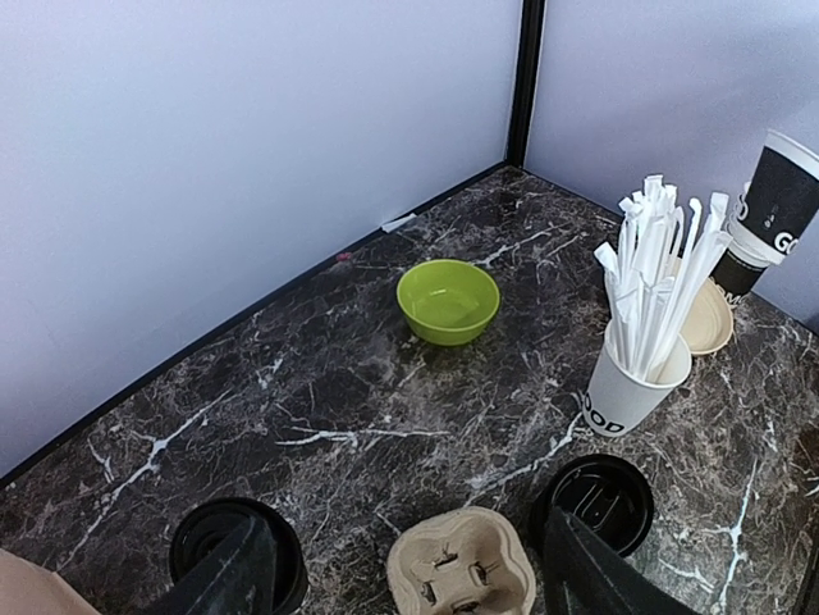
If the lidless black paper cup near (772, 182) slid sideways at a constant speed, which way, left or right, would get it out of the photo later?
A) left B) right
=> A)
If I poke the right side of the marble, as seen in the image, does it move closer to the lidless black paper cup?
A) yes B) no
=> B)
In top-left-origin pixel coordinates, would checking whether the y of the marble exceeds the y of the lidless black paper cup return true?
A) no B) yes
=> B)
